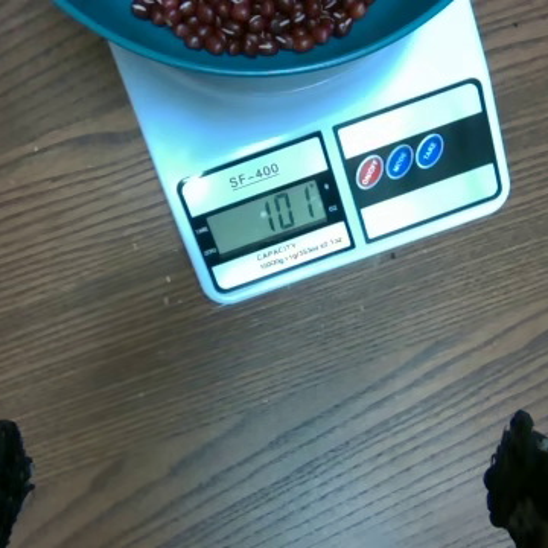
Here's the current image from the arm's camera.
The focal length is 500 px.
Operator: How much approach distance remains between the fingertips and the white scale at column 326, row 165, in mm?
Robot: 151 mm
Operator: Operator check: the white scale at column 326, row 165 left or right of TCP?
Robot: Right
